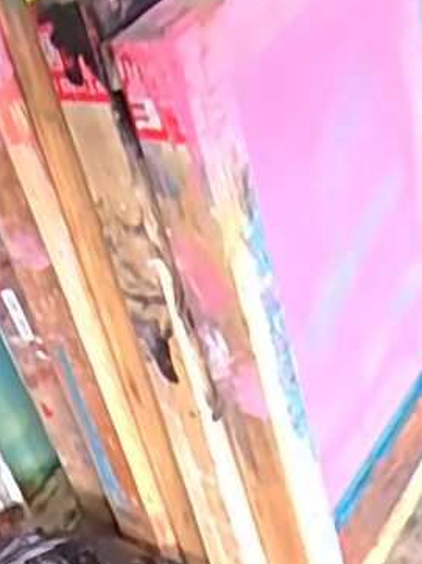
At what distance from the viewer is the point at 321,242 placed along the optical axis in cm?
64.8

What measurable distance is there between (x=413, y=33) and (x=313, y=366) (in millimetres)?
250

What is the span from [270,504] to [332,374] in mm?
131

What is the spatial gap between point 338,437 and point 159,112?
0.35 meters

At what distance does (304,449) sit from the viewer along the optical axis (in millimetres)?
600

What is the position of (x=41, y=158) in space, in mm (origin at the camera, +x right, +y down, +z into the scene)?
(-95, -69, 537)

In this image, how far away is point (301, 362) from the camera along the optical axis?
0.65 meters

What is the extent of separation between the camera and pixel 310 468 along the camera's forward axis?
608mm

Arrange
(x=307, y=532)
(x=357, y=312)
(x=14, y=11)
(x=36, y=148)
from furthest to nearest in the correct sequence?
(x=357, y=312) > (x=307, y=532) > (x=36, y=148) > (x=14, y=11)

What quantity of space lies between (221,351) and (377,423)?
27.8cm

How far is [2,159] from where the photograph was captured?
1.746 ft

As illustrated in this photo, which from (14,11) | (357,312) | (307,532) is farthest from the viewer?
(357,312)

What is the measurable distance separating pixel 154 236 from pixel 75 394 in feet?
0.55

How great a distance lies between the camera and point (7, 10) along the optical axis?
0.49 metres

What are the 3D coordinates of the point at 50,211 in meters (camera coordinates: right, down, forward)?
(-0.092, -0.041, 0.553)

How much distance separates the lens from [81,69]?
1.547ft

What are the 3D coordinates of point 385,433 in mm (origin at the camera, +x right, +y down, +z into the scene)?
(143, 125, 783)

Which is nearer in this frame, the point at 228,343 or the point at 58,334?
the point at 228,343

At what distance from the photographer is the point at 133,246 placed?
0.52 meters

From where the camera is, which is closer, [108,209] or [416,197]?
[108,209]

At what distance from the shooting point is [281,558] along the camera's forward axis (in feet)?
2.10

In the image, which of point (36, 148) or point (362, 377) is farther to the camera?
point (362, 377)

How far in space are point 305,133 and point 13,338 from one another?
23.4 cm
